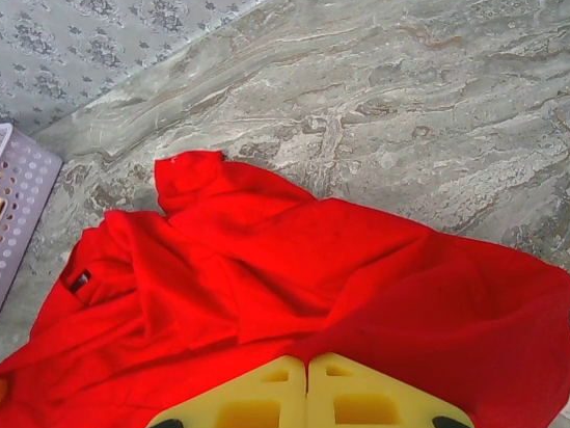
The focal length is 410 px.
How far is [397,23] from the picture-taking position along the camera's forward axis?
1.286 feet

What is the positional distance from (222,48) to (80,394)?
41.2 centimetres

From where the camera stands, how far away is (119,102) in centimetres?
58.5

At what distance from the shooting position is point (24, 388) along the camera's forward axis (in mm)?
395

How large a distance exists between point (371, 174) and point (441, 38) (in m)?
0.142

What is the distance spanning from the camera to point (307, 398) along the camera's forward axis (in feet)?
0.229

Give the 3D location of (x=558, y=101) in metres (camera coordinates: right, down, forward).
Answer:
(0.201, -0.083, 0.289)

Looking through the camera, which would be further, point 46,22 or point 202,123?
point 46,22

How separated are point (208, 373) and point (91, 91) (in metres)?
0.514

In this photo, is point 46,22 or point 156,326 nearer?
point 156,326

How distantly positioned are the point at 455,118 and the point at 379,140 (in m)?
0.064

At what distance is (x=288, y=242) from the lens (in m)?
0.307

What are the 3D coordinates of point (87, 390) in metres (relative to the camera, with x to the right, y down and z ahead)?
(-0.174, 0.156, 0.361)

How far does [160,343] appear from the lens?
34.8 centimetres

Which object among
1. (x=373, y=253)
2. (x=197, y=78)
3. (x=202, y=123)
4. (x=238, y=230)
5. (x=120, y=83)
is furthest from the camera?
(x=120, y=83)

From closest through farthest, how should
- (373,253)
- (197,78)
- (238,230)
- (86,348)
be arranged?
(373,253)
(238,230)
(86,348)
(197,78)

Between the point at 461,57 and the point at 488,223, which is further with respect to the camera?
the point at 461,57

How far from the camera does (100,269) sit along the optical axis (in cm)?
40.9

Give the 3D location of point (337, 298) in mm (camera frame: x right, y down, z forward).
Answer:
(37, 59, 281)

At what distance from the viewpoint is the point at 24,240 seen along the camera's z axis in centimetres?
55.2

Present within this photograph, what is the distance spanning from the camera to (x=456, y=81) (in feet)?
1.104

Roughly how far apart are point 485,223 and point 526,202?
31 mm

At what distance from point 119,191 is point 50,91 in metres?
0.265
